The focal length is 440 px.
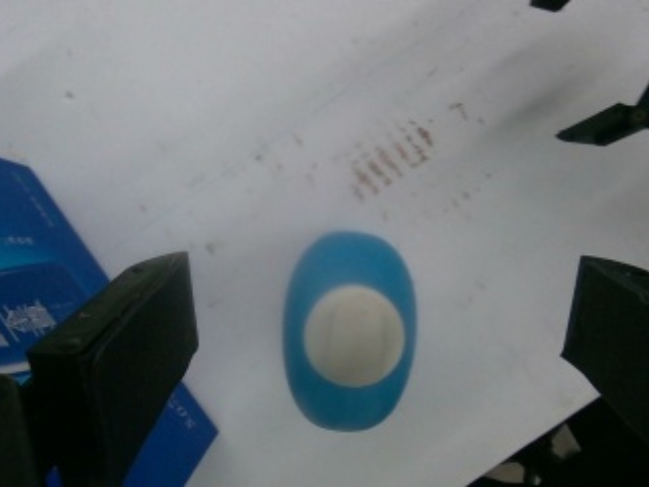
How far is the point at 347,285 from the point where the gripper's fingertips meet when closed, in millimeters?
29

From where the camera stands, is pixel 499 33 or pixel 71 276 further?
pixel 499 33

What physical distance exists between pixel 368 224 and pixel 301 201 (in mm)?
53

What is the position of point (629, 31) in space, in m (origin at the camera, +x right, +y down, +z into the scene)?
(0.229, -0.159, 0.323)

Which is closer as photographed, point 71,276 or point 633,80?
point 71,276

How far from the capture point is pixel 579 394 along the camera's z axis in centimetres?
33.0

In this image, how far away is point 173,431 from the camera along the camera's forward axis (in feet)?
0.93

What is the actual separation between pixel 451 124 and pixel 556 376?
8.17 inches

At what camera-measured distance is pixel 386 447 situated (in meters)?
0.33

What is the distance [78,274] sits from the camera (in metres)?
0.30

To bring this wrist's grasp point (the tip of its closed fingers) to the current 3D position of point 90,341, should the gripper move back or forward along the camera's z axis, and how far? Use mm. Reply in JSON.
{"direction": "back", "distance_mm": 49}

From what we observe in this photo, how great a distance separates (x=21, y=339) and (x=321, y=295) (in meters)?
0.16

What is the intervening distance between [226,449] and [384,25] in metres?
0.34

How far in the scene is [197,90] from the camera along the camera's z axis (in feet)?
1.08

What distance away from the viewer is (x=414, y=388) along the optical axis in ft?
1.09

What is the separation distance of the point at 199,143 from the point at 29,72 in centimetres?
13.9

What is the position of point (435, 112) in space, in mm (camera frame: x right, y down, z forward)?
(83, -98, 328)

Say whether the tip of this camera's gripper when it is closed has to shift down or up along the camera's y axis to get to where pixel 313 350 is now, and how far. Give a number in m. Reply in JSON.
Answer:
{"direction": "down", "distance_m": 0.027}

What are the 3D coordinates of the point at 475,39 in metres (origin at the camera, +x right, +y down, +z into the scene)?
(0.114, -0.153, 0.327)

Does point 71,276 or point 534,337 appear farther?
point 534,337

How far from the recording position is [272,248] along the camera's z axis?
1.084ft

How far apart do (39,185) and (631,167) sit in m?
0.44

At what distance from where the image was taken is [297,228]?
330 mm

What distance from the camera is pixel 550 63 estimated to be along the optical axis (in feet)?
1.07

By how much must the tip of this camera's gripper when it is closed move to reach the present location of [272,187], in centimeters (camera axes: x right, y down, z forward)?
(-5.1, -4.9, 21.7)
